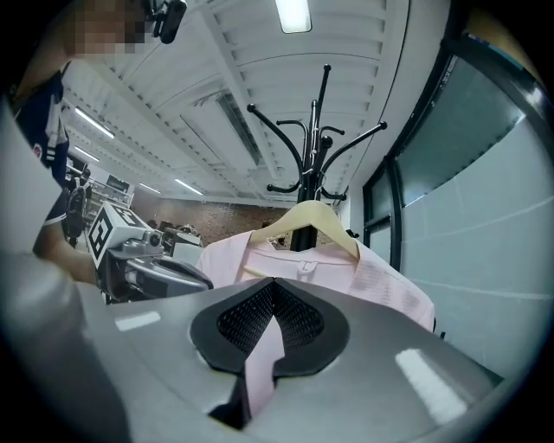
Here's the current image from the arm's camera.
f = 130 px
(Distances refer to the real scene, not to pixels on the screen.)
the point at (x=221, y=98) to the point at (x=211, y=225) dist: 4.07 meters.
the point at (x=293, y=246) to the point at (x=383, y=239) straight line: 2.03 meters.
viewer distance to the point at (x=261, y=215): 4.20 meters.
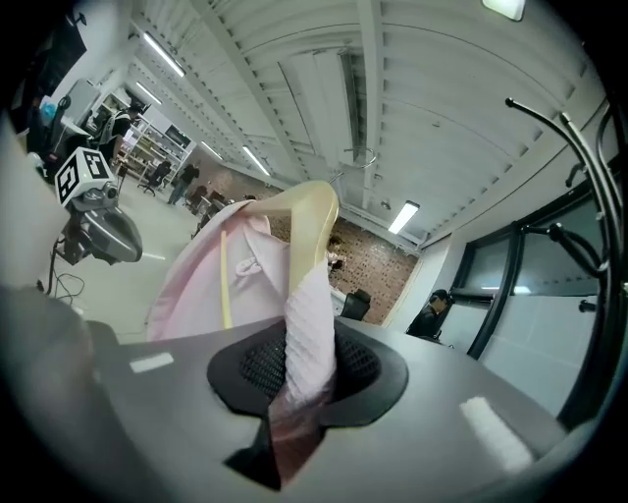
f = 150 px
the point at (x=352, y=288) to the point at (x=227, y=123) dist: 5.11 meters.
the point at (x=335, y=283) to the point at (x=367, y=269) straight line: 0.85 meters.
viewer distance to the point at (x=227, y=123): 2.73 meters.
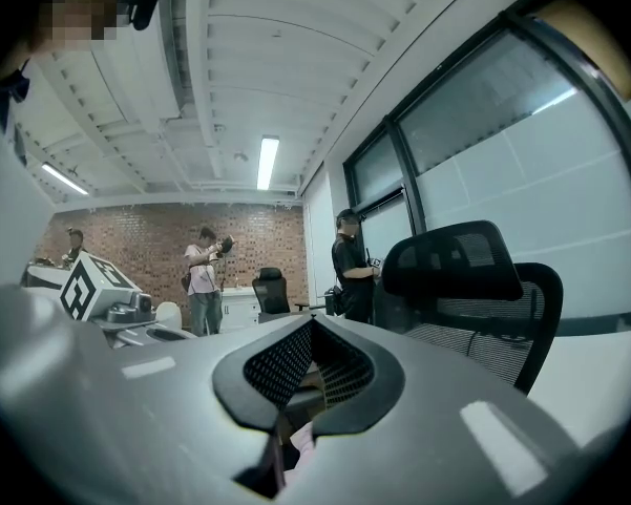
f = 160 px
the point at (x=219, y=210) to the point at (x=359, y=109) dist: 2.87 meters.
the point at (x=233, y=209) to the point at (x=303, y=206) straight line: 1.45 meters.
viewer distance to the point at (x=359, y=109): 1.27 meters.
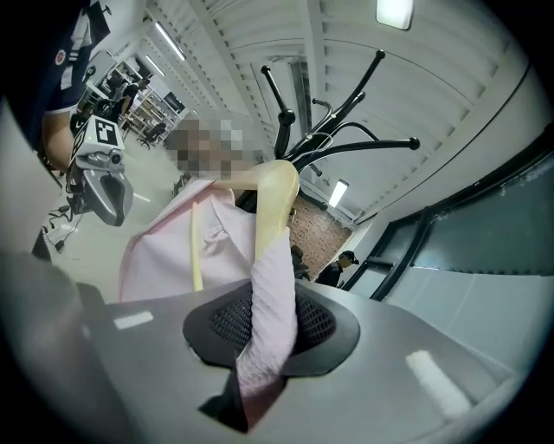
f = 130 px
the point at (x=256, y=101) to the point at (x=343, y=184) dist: 2.54 meters.
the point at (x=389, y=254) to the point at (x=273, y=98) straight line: 2.94 meters.
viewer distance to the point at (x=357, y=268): 2.01 meters.
